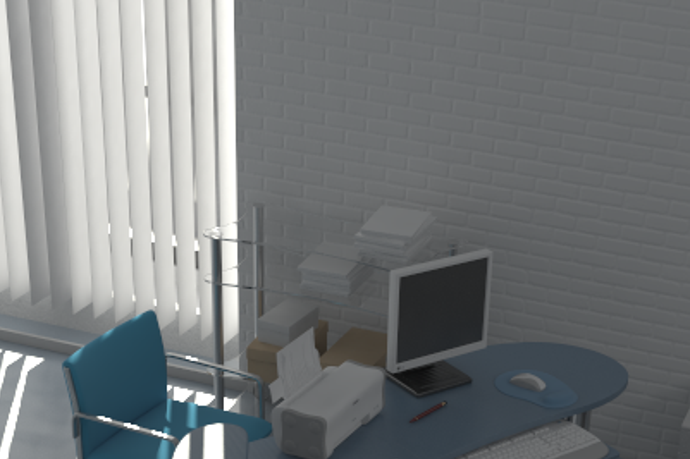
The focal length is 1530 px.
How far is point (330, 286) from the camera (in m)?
5.684
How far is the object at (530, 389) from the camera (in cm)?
482.2
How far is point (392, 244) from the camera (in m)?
5.528
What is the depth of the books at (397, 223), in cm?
550.8
